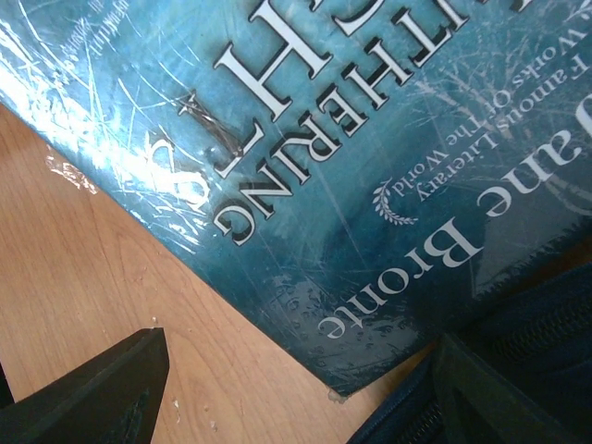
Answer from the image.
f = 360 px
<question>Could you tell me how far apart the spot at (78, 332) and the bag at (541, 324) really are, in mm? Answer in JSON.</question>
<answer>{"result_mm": 199}</answer>
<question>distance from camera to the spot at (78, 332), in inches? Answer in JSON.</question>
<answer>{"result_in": 7}</answer>
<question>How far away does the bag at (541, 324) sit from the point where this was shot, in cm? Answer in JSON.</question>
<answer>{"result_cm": 9}</answer>
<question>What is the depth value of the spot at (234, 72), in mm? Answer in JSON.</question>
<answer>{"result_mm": 77}</answer>
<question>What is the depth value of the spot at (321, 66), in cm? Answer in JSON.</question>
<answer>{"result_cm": 8}</answer>
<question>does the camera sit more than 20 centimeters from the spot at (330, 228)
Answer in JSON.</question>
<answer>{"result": false}</answer>
